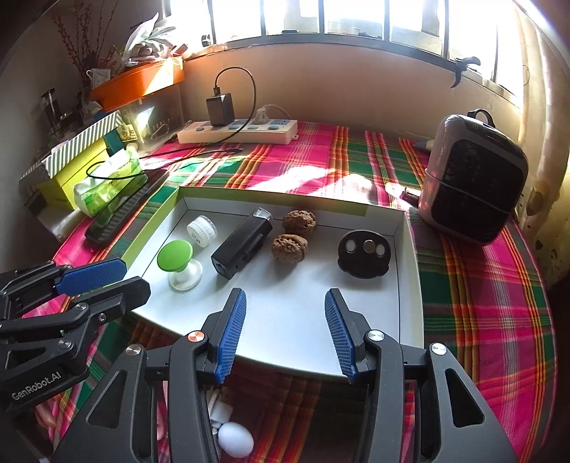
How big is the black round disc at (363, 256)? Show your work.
Real span ≈ 4.1 cm
Endpoints: (363, 279), (365, 229)
Span in pixels = √((365 − 363)² + (279 − 229)²) = 50 px
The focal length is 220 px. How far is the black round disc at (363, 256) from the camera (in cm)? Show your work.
Distance from the camera = focal length × real span / span in pixels = 220 × 4.1 / 50 = 18.0 cm
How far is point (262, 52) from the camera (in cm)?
37.1
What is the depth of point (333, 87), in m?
0.393
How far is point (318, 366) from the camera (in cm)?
13.2
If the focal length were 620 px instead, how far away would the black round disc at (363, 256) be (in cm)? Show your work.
Distance from the camera = focal length × real span / span in pixels = 620 × 4.1 / 50 = 50.8 cm
